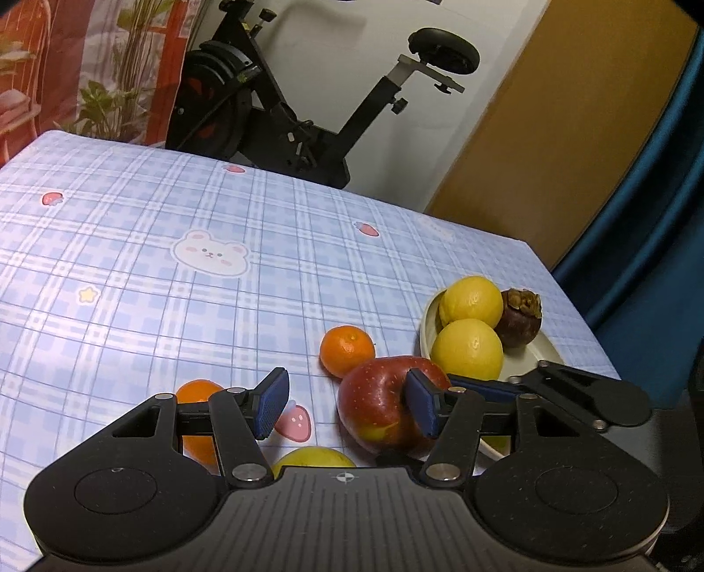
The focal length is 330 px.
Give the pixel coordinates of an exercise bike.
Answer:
[323,150]

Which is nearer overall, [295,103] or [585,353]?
[585,353]

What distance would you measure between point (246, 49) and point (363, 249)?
93.5 centimetres

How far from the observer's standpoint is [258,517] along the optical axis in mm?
45

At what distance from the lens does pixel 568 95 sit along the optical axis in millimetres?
423

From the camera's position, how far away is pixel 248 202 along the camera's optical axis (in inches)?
12.86

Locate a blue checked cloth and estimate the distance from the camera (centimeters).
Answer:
(176, 211), 27.2 centimeters

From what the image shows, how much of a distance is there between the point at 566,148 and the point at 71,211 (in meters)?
0.762

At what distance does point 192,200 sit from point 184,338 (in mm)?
166

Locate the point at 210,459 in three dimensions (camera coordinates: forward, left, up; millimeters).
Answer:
(130, 63, -76)

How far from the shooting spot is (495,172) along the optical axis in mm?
569

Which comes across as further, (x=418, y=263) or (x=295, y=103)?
(x=295, y=103)

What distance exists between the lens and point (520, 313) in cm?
28.2

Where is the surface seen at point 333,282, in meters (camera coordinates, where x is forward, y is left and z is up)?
(0.288, 0.011, 0.013)

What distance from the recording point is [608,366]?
1.340 ft

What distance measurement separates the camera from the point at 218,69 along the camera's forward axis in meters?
0.825

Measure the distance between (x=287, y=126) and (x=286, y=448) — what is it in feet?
2.591

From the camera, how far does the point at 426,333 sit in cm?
25.6

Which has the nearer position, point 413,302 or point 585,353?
point 413,302
